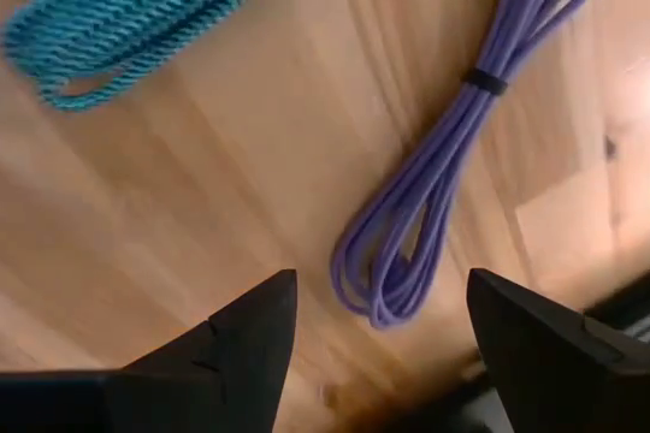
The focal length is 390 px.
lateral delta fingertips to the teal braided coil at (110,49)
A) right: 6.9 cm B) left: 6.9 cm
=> B
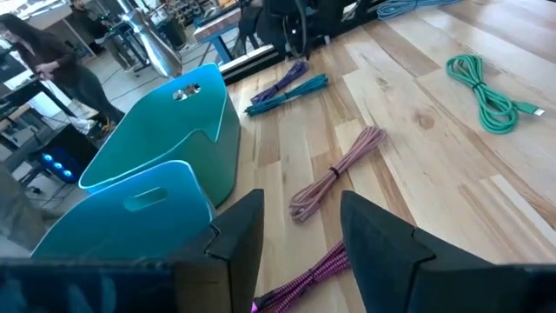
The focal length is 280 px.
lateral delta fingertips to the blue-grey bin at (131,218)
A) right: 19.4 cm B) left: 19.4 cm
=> B
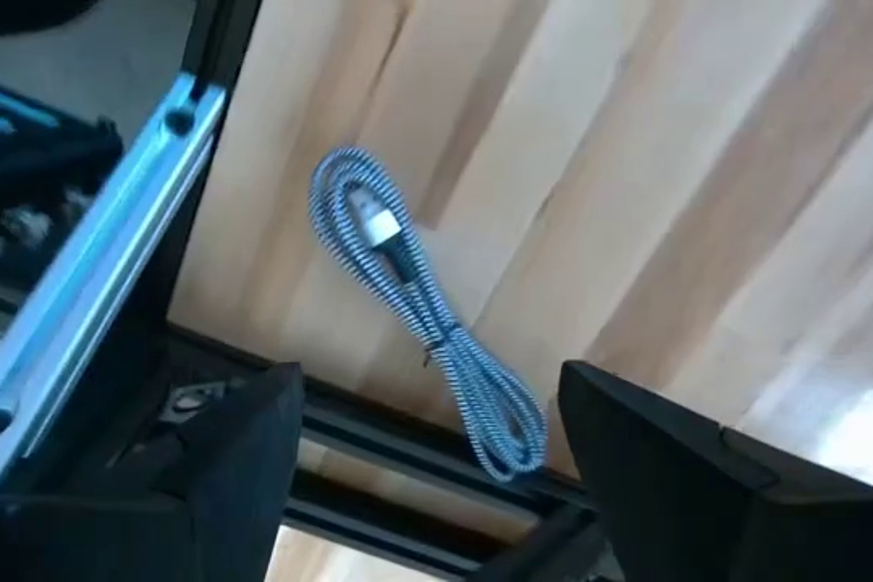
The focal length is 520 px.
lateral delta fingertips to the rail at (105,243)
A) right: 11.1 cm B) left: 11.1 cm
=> B
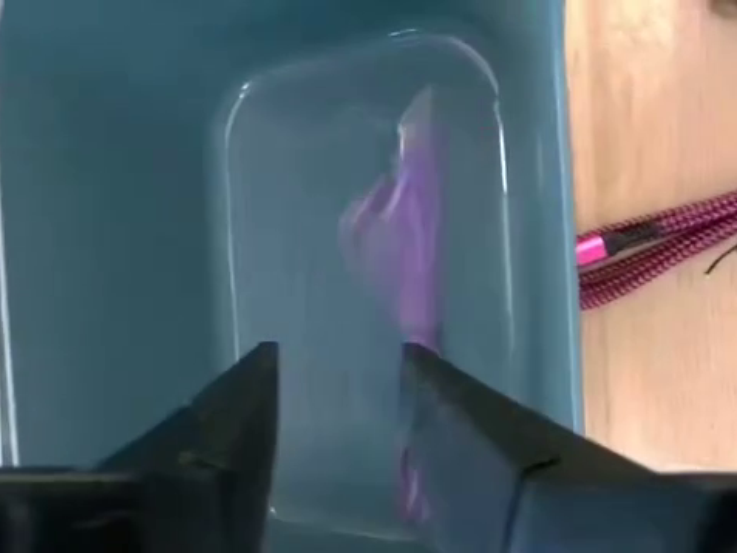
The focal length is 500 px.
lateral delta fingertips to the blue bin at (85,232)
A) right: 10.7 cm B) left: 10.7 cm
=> B
